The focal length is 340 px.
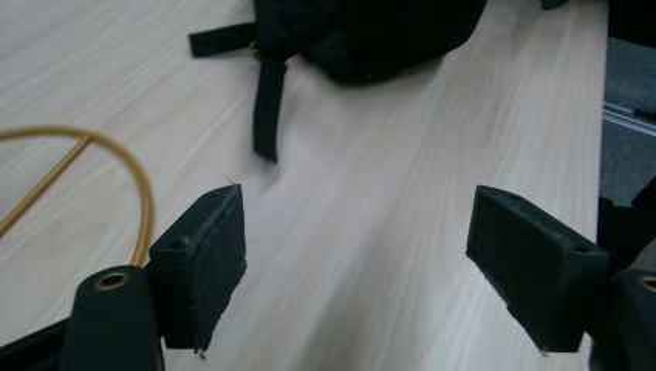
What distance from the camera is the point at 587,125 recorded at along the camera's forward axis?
228mm

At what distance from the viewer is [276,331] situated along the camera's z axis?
151mm

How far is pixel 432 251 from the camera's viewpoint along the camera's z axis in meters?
0.175

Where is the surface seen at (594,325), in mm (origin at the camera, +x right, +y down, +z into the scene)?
(55, 29, 68)

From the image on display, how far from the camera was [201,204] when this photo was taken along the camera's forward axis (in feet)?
0.282

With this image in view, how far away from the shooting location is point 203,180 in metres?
0.193

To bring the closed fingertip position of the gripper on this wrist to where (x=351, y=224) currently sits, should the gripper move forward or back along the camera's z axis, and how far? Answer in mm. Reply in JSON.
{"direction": "forward", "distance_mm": 68}

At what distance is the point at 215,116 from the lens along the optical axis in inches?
8.63

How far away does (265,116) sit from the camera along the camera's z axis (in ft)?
0.637

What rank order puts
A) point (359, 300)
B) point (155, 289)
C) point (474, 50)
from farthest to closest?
1. point (474, 50)
2. point (359, 300)
3. point (155, 289)

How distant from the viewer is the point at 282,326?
6.00 inches

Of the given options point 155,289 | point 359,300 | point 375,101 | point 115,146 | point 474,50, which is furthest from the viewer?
point 474,50

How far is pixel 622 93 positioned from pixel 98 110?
5.669 feet

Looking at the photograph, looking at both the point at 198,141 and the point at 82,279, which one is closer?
the point at 82,279

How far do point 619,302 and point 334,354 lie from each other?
11.3cm

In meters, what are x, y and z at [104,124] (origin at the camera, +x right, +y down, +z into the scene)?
(-0.143, -0.039, 0.213)

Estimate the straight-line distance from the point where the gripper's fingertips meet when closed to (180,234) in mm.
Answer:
59

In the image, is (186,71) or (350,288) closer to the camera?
(350,288)

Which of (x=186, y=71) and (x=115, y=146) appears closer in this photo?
(x=115, y=146)

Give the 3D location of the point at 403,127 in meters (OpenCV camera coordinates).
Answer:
(0.049, -0.038, 0.220)

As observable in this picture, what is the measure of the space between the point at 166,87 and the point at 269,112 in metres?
0.090

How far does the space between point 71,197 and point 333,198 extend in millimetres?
145

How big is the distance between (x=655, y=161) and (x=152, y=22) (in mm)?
1490

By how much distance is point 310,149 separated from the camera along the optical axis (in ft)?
0.682

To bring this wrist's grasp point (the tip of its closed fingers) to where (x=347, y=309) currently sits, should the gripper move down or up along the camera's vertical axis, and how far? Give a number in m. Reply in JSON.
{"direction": "down", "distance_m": 0.051}

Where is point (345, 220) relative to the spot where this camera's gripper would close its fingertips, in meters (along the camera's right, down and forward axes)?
(0.000, 0.011, 0.069)

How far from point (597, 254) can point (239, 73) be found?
0.764 ft
